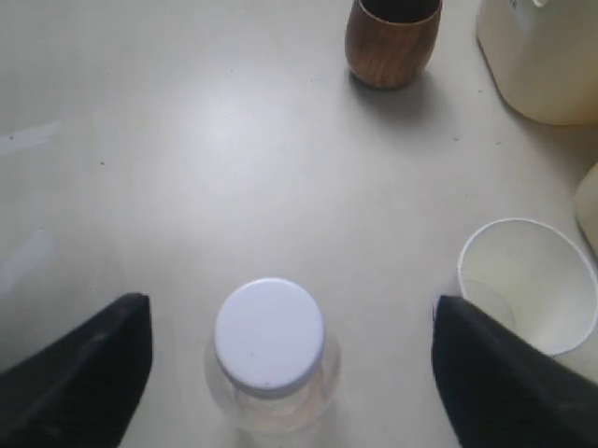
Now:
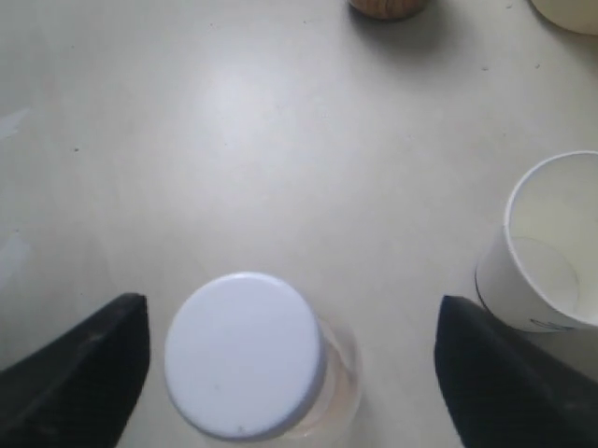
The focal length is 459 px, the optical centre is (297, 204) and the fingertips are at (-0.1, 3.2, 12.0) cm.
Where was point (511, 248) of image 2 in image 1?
[462, 288]
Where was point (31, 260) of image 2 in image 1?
[51, 257]
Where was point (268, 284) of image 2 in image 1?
[289, 287]
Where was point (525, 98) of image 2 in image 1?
[486, 168]
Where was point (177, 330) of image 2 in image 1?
[225, 314]
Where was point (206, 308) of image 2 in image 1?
[246, 302]
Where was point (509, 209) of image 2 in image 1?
[462, 256]
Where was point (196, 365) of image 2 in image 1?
[238, 339]
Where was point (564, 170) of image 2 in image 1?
[508, 232]
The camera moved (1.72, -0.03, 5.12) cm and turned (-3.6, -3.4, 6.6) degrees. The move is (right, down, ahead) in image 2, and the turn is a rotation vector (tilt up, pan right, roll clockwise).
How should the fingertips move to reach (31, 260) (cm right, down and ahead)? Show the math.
Match in image 1: (51, 257)
Lens distortion: small
With the camera's turn undone = (51, 257) rotated by (3.6, 3.4, -6.6) degrees = (92, 252)
Disparity in x = 92 - 31 = 61 px
Pixels from centre = 92 - 297 = -205 px
Depth = (focal length * move right - pixels from centre * move ahead) / disparity = (459 * 1.72 - (-205) * 5.12) / 61 = (789.48 - (-1049.6)) / 61 = 1839.08 / 61 = 30.1 cm
Right of the camera ~ -17.2 cm
Down from the camera ~ 3.7 cm
From the fingertips = (right, down, depth) - fingertips = (-17.2, 3.7, 30.1) - (-0.1, 3.2, 12.0) = (-17.1, 0.5, 18.1) cm
Between the fingers? no
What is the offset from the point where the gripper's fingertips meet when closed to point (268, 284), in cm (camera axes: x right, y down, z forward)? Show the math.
Match in image 1: (289, 287)
Lens distortion: small
With the camera's turn undone = (289, 287) rotated by (3.6, 3.4, -6.6) degrees = (324, 256)
Disparity in x = 324 - 268 = 56 px
Pixels from centre = 324 - 297 = 27 px
Depth = (focal length * move right - pixels from centre * move ahead) / disparity = (459 * 1.72 - 27 * 5.12) / 56 = (789.48 - 138.24) / 56 = 651.24 / 56 = 11.6 cm
Right of the camera = (x - centre x) * depth / focal length = (268 - 297) * 11.6 / 459 = -0.7 cm
Down from the camera = (y - centre y) * depth / focal length = (284 - 204) * 11.6 / 459 = 2.0 cm
From the fingertips = (right, down, depth) - fingertips = (-0.7, 2.0, 11.6) - (-0.1, 3.2, 12.0) = (-0.6, -1.2, -0.4) cm
Between the fingers? maybe
